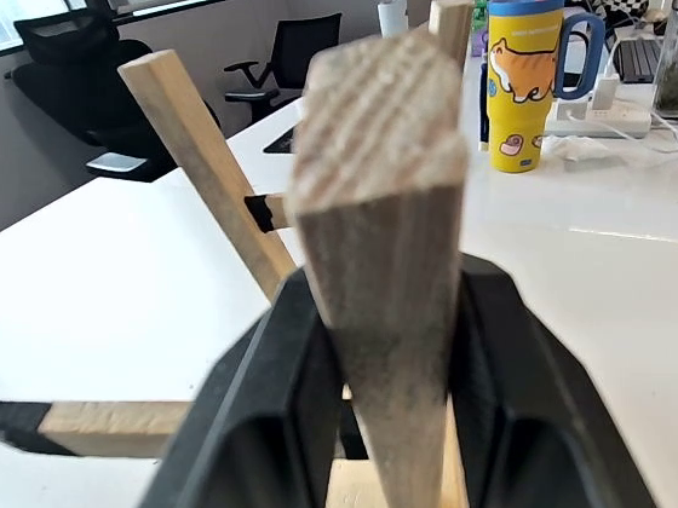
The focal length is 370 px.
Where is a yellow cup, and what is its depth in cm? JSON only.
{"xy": [529, 33], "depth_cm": 41.7}
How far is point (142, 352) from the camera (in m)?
0.359
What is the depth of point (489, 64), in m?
0.472
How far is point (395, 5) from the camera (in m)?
1.080
